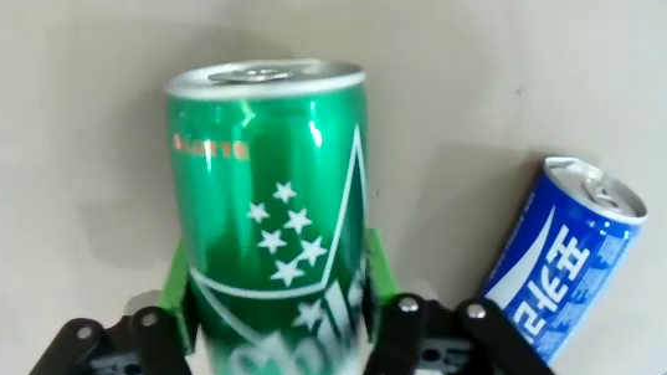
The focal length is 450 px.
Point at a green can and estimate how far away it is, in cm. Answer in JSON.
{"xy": [266, 229], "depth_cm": 10.7}
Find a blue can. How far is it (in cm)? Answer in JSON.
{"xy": [545, 284], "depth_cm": 14.5}
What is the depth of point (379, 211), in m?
0.167
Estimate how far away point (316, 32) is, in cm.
13.6
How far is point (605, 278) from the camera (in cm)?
13.5
